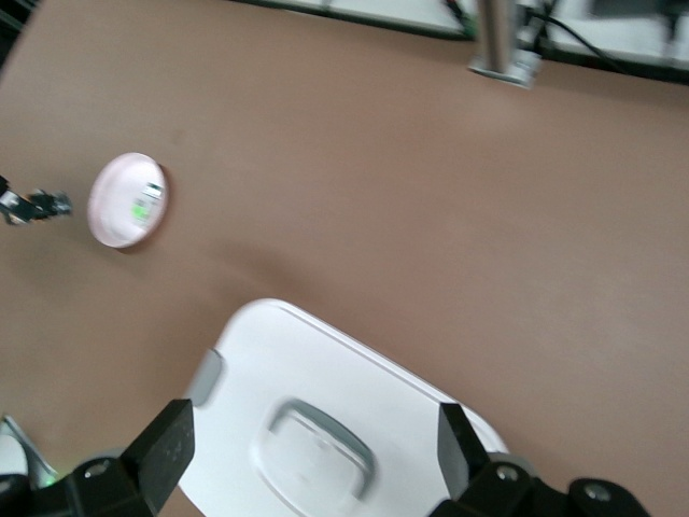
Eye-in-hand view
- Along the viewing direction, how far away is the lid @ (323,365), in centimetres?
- roughly 42.9 centimetres
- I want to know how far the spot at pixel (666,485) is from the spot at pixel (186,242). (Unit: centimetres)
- roughly 73.8 centimetres
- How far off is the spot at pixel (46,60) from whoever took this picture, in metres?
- roughly 1.064 metres
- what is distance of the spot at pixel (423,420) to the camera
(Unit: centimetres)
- roughly 37.0 centimetres
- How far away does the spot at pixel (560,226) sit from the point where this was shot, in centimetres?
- roughly 50.7 centimetres
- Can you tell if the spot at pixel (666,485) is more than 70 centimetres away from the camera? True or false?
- false
